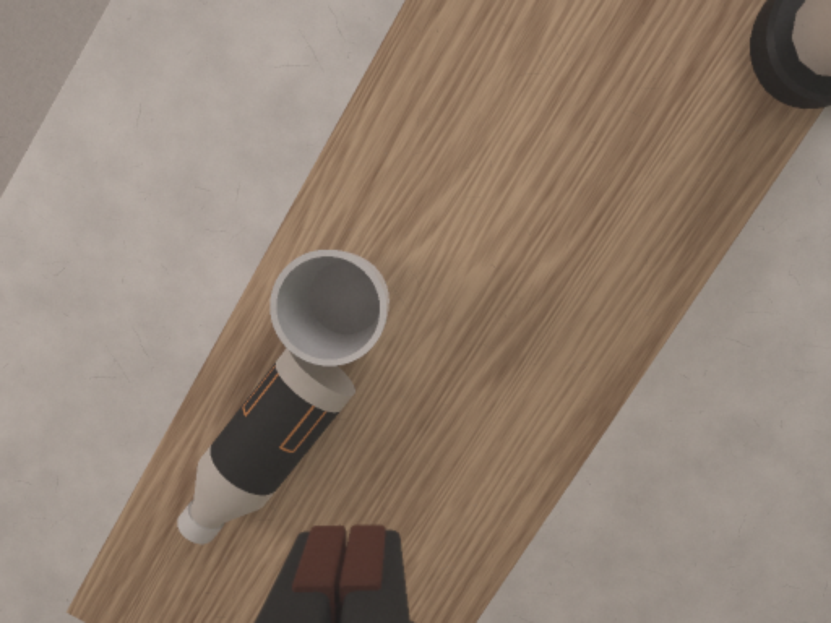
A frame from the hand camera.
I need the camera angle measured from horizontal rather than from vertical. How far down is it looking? About 83 degrees.
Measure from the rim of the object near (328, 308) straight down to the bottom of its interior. About 6.9 cm.
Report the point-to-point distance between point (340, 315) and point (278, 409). About 8.3 cm.
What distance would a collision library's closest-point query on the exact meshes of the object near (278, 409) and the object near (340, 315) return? About 1.1 cm.
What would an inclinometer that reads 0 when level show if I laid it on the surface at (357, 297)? About 0 degrees.
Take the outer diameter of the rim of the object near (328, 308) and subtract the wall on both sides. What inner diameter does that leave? About 6.3 cm.
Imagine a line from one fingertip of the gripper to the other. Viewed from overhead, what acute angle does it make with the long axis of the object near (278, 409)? About 51 degrees.
